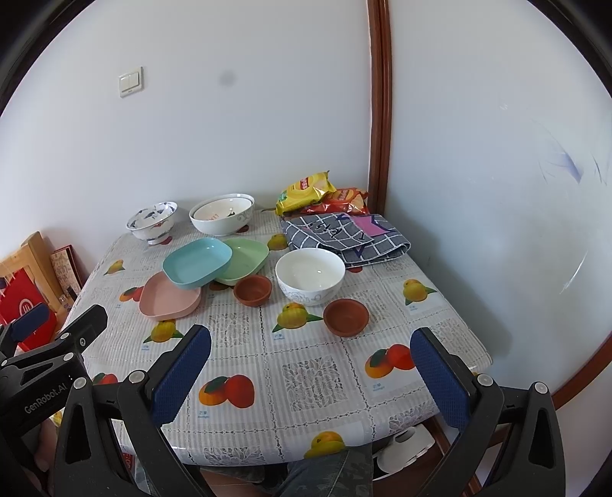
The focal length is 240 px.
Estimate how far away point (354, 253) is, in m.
0.514
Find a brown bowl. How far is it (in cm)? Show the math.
Pixel: (345, 316)
Opposite edges: (323, 318), (368, 318)
Span in pixels = 368 - 323 = 45 px
Physical span ~ 7.2 cm
Depth = focal length * physical span / span in pixels = 240 * 7.2 / 45 = 38.4 cm
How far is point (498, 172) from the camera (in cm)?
34.3
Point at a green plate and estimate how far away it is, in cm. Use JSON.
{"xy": [249, 254], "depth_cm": 54.6}
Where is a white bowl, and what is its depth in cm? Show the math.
Pixel: (309, 275)
Opposite edges: (276, 276), (343, 276)
Span in pixels = 343 - 276 = 67 px
Physical span ~ 11.7 cm
Depth = focal length * physical span / span in pixels = 240 * 11.7 / 67 = 41.9 cm
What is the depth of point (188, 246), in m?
0.480
